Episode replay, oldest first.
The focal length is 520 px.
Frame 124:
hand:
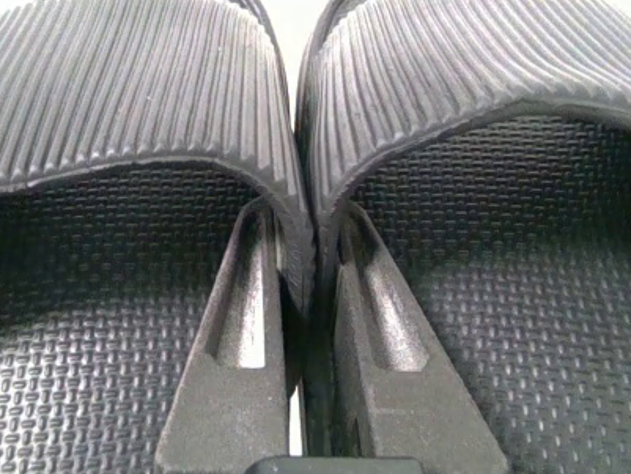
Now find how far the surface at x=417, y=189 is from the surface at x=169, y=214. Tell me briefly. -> I'd say 0.063 meters.
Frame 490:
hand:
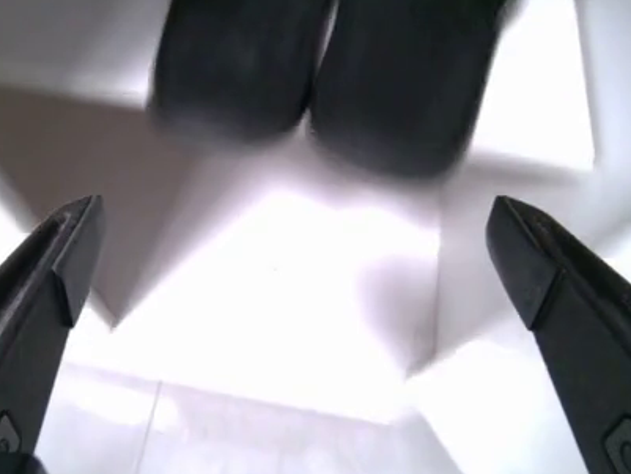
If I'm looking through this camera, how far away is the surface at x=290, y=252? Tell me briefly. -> About 0.399 meters from the camera.
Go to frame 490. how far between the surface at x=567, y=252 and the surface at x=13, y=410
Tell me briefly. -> Somewhere around 0.101 meters.
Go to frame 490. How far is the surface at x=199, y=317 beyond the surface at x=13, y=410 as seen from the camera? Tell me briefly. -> Estimated 0.295 meters.
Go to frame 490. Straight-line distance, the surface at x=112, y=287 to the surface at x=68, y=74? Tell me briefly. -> Roughly 0.183 meters in a straight line.
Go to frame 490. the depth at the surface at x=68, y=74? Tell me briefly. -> About 0.228 meters from the camera.
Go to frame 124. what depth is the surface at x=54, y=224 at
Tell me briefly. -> It's roughly 0.124 meters from the lens.
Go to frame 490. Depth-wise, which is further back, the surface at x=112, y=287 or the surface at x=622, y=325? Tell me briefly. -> the surface at x=112, y=287
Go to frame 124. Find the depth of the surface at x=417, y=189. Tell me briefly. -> About 0.131 meters.
